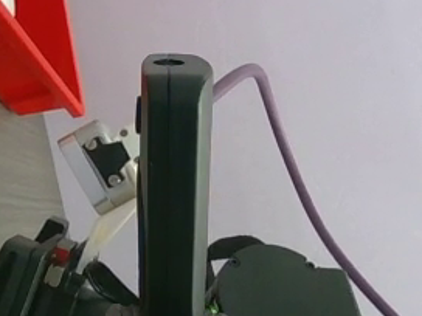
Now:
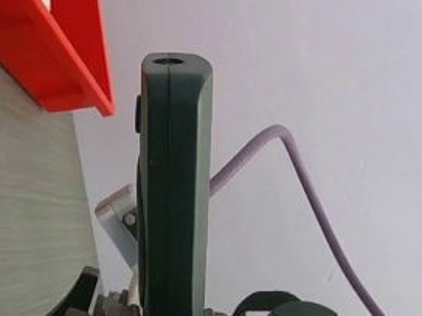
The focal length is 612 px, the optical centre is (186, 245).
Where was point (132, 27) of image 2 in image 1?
[101, 27]
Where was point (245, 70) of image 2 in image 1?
[216, 67]
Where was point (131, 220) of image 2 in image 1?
moved
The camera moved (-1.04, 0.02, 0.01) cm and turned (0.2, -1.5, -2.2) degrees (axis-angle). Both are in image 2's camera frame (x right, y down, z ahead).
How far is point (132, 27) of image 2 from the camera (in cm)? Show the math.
In image 1: (101, 27)
Lens distortion: small
Without the rotation = (101, 27) rotated by (-0.2, 1.5, 2.2) degrees = (126, 27)
Parallax in x = 126 - 132 = -6 px, too small to triangulate
Depth: about 86.5 cm
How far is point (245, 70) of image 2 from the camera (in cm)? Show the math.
In image 1: (216, 67)
Lens distortion: small
Without the rotation = (216, 67) rotated by (-0.2, 1.5, 2.2) degrees = (239, 71)
Parallax in x = 239 - 245 = -6 px, too small to triangulate
Depth: about 85.2 cm
